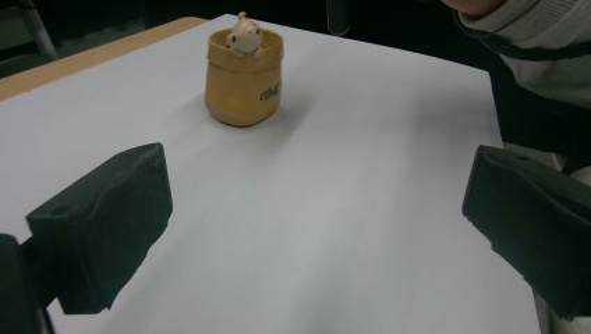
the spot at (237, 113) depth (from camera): 30.4 cm
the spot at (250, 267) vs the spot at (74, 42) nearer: The spot at (250, 267)
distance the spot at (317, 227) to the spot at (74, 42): 212.8 cm
